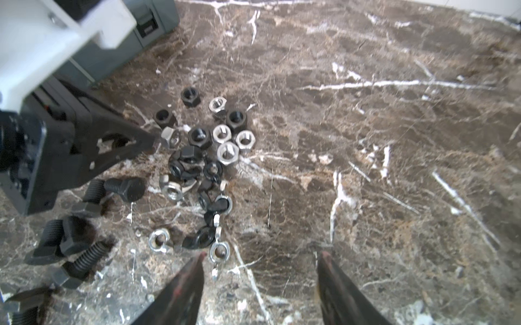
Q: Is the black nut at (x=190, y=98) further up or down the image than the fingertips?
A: up
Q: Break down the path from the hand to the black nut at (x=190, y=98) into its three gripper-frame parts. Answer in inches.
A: 3.3 left, 2.1 up, 6.5 forward
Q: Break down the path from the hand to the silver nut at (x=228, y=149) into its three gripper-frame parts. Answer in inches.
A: 1.5 left, 0.2 up, 5.1 forward
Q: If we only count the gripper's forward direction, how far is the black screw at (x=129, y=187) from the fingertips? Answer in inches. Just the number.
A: 3.2
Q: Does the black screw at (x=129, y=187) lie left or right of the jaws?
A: left
